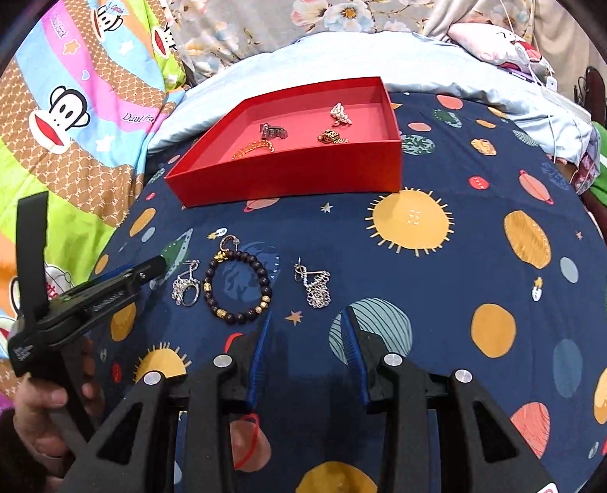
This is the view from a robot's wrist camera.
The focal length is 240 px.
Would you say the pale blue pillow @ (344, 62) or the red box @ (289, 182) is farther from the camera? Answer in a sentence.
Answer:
Between the pale blue pillow @ (344, 62) and the red box @ (289, 182), the object deeper in the scene is the pale blue pillow.
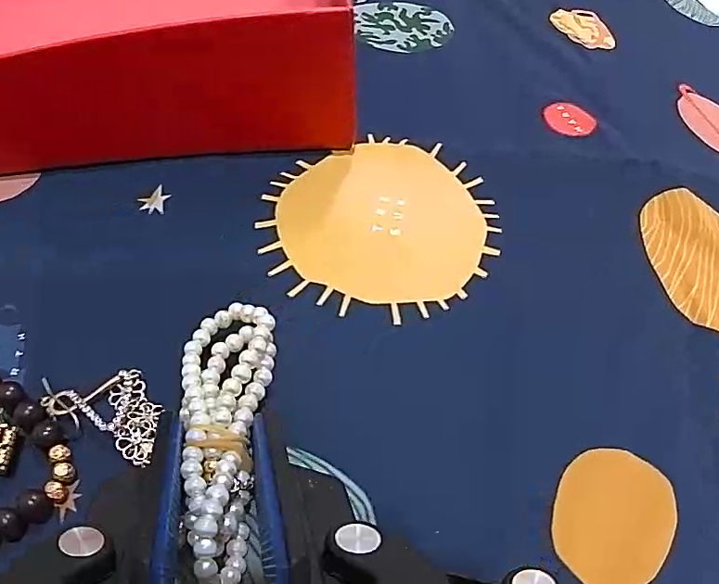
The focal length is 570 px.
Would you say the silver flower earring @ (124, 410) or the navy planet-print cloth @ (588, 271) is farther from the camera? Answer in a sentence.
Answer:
Between the silver flower earring @ (124, 410) and the navy planet-print cloth @ (588, 271), the object deeper in the scene is the navy planet-print cloth.
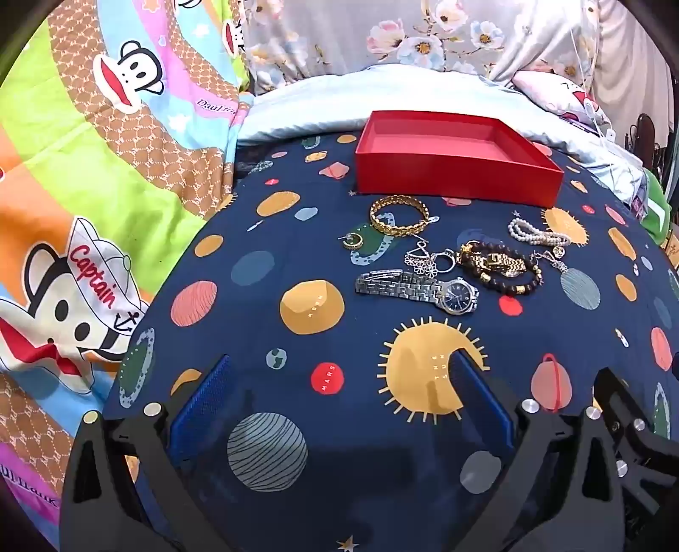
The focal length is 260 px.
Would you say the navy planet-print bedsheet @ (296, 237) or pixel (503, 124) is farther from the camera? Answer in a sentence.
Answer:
Between the navy planet-print bedsheet @ (296, 237) and pixel (503, 124), the object deeper in the scene is pixel (503, 124).
